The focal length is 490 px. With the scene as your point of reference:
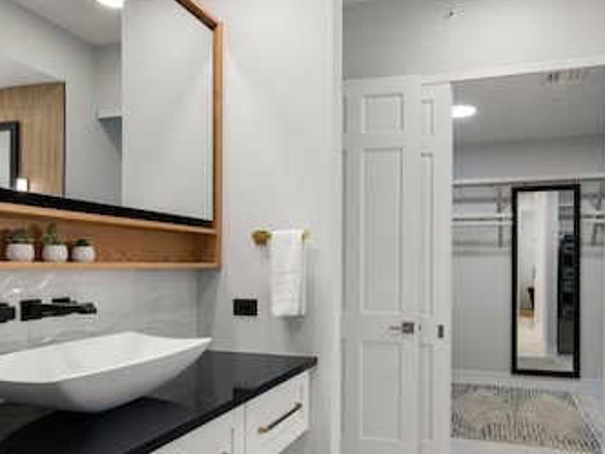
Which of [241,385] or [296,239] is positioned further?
[296,239]

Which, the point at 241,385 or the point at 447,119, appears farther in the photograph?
the point at 447,119

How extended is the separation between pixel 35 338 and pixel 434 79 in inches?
95.7

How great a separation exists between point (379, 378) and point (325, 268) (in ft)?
3.95

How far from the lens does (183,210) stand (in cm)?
204

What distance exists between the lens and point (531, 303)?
14.8 ft

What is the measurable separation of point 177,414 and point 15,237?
2.17 feet

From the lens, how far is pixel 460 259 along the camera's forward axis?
4830 millimetres

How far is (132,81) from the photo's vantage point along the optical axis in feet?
6.10

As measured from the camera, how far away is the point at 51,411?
1300 mm

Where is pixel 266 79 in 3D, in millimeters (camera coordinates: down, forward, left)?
(-594, 2110, 131)

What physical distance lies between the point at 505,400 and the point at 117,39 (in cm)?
398

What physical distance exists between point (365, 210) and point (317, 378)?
128 cm

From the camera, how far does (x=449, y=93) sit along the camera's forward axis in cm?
290

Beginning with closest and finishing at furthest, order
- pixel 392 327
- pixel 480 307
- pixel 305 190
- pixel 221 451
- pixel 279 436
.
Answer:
pixel 221 451, pixel 279 436, pixel 305 190, pixel 392 327, pixel 480 307

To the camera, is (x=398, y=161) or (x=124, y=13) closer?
(x=124, y=13)

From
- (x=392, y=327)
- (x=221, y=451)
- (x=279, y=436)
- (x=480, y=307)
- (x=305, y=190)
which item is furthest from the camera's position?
(x=480, y=307)

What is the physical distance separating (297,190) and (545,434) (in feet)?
8.94

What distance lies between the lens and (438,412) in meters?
2.79

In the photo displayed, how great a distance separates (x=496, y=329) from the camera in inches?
183

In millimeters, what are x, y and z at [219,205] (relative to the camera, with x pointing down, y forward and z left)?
(-80, 2124, 335)

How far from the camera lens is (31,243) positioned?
1.44 m

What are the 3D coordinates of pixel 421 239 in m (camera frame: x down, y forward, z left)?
(0.09, 2.87, -0.73)
